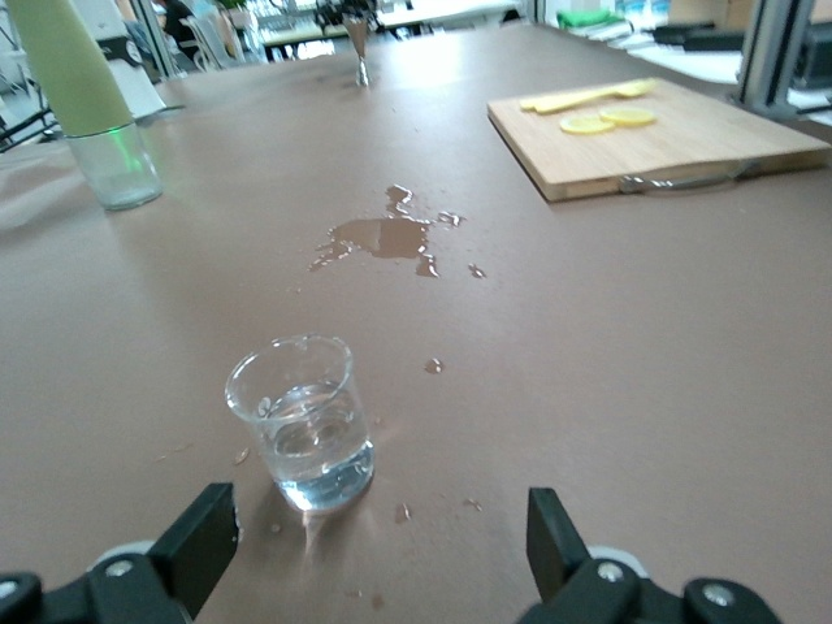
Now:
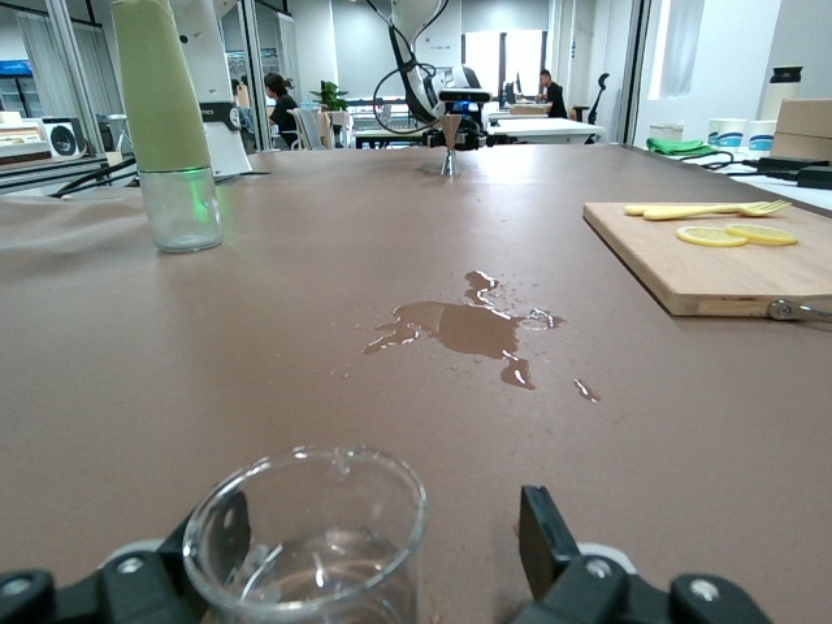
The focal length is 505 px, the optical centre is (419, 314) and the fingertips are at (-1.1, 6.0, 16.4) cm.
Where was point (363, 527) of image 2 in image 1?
[320, 379]
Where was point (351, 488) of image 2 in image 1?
[309, 357]
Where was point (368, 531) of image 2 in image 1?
[324, 381]
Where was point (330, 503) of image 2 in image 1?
[299, 368]
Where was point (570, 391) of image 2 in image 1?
[465, 274]
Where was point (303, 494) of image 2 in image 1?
[282, 366]
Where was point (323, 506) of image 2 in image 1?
[295, 371]
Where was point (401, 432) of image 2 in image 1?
[344, 324]
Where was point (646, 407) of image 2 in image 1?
[518, 276]
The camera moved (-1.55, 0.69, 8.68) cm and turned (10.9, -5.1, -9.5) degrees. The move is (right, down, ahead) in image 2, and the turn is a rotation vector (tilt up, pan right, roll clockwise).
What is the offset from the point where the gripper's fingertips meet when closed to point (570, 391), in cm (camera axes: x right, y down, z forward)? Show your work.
Same point in image 1: (465, 274)
Lens distortion: small
Corrected for the turn = (465, 274) rotated by (-10.9, 5.1, 9.5) degrees = (509, 382)
Shift in x = 509 - 570 = -61 px
Pixels from centre = 509 - 419 = 90 px
Depth = (focal length × move right - pixels from centre × move ahead) / shift = (505 × (-1.55) - 90 × 8.68) / (-61) = (-782.75 - 781.2) / (-61) = -1563.95 / (-61) = 25.6 cm
Right of the camera = (x - centre x) × depth / focal length = (570 - 419) × 25.6 / 505 = 7.7 cm
Down from the camera = (y - centre y) × depth / focal length = (391 - 314) × 25.6 / 505 = 3.9 cm
Offset = (right, down, depth) - fingertips = (7.7, 3.9, 25.6) - (-1.1, 6.0, 16.4) = (8.8, -2.1, 9.2) cm
Between the fingers? no
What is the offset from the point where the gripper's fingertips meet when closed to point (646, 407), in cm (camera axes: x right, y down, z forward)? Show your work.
Same point in image 1: (518, 276)
Lens distortion: small
Corrected for the turn = (518, 276) rotated by (-10.9, 5.1, 9.5) degrees = (563, 394)
Shift in x = 563 - 646 = -83 px
Pixels from centre = 563 - 419 = 144 px
Depth = (focal length × move right - pixels from centre × move ahead) / shift = (505 × (-1.55) - 144 × 8.68) / (-83) = (-782.75 - 1249.92) / (-83) = -2032.67 / (-83) = 24.5 cm
Right of the camera = (x - centre x) × depth / focal length = (646 - 419) × 24.5 / 505 = 11.0 cm
Down from the camera = (y - centre y) × depth / focal length = (407 - 314) × 24.5 / 505 = 4.5 cm
Offset = (right, down, depth) - fingertips = (11.0, 4.5, 24.5) - (-1.1, 6.0, 16.4) = (12.1, -1.5, 8.1) cm
Between the fingers? no
